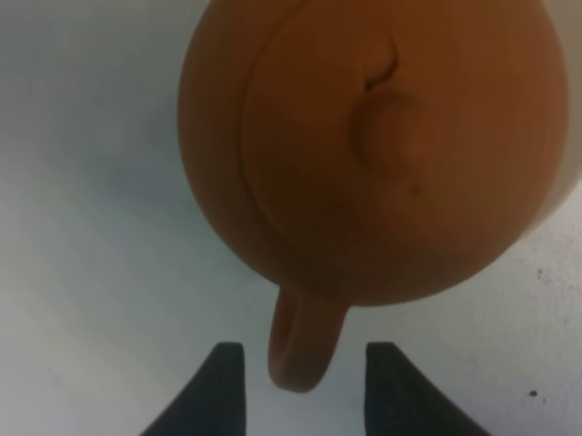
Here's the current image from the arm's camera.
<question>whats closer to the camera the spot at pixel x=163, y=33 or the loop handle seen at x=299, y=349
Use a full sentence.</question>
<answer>When the spot at pixel x=163, y=33 and the loop handle seen at x=299, y=349 are compared by distance to the camera, the closer is the loop handle seen at x=299, y=349.</answer>
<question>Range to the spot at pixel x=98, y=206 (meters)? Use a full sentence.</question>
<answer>The distance from the camera to the spot at pixel x=98, y=206 is 0.194 meters.</answer>
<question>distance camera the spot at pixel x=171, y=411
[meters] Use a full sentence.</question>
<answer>The distance from the camera to the spot at pixel x=171, y=411 is 0.090 meters.</answer>
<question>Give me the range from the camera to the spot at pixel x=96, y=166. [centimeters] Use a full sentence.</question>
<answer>The spot at pixel x=96, y=166 has a depth from the camera of 18.9 centimeters.</answer>
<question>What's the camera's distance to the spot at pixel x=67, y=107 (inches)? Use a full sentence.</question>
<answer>The spot at pixel x=67, y=107 appears at a camera distance of 7.2 inches.</answer>
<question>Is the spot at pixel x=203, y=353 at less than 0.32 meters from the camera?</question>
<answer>Yes.</answer>
